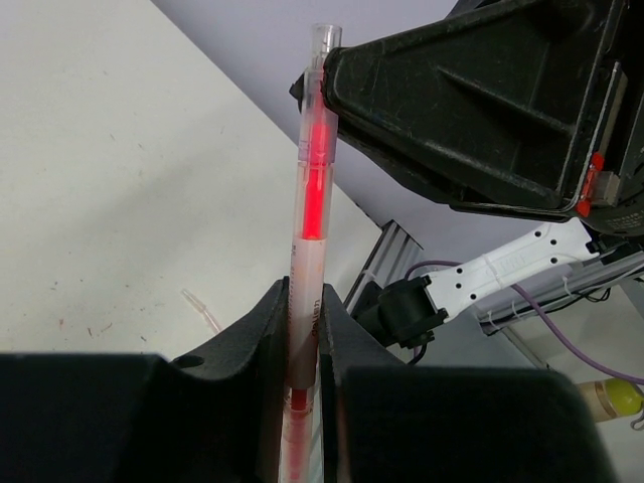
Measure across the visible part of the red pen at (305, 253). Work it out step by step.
Physical size: about 1.0 cm
Endpoints: (290, 253), (325, 255)
Size in the image = sqrt((325 - 290)^2 + (255 - 253)^2) = 35 px
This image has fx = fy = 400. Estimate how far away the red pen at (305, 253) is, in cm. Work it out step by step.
Distance = focal length * physical size / size in the image = 400 * 1.0 / 35 = 11.4 cm
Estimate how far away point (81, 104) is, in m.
0.518
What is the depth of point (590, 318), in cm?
85.2
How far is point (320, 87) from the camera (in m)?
0.100
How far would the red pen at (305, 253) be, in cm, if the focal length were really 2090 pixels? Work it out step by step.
Distance = focal length * physical size / size in the image = 2090 * 1.0 / 35 = 59.7 cm
